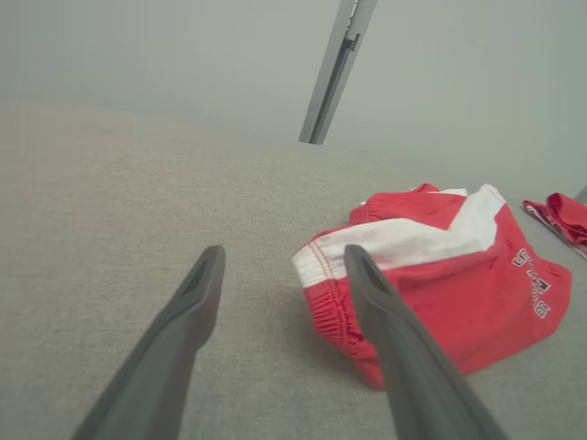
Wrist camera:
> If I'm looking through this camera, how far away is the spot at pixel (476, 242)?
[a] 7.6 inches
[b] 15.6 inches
[a]
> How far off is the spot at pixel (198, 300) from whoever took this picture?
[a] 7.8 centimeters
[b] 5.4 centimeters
[a]
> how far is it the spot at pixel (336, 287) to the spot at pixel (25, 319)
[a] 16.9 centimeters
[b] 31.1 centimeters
[a]
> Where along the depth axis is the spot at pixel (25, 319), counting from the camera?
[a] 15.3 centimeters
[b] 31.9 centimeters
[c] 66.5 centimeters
[a]
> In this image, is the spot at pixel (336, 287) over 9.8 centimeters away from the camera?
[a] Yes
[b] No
[a]
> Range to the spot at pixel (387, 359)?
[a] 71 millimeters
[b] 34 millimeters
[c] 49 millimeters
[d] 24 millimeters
[a]
